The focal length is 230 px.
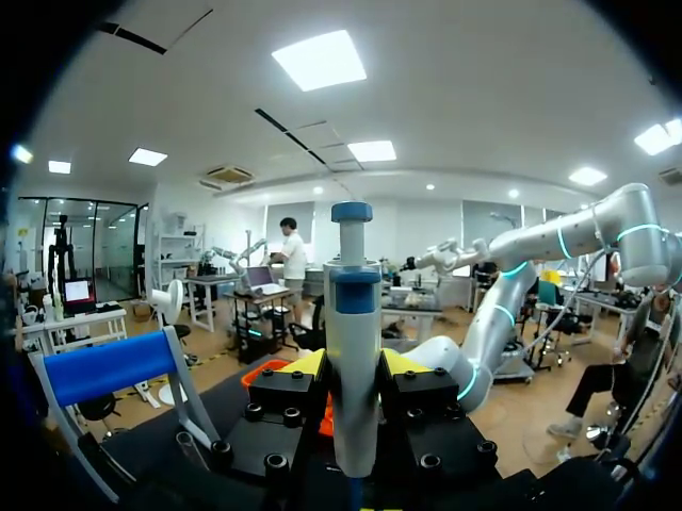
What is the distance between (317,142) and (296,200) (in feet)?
9.458

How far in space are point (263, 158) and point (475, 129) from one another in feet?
9.747

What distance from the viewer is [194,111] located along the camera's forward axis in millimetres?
1491

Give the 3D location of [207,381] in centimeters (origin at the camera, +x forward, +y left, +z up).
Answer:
(152.8, 129.6, -103.2)

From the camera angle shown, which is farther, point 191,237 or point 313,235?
point 313,235

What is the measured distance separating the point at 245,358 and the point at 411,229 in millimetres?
4157

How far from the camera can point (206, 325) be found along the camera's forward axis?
2.743 metres

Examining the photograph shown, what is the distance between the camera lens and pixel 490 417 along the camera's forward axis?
1.160 meters

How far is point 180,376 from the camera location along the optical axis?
26.5 centimetres

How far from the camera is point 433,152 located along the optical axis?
2.788 metres

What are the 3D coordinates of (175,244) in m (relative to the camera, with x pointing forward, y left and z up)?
(3.560, 3.594, 0.454)

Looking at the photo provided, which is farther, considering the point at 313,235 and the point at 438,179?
the point at 313,235

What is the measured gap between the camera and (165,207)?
3291mm

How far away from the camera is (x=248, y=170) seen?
347.0 cm

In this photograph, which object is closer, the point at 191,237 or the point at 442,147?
the point at 442,147

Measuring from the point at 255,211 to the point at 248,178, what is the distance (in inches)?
87.98

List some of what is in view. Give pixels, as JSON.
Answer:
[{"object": "pipette", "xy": [352, 351]}]

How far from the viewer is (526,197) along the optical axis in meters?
3.561
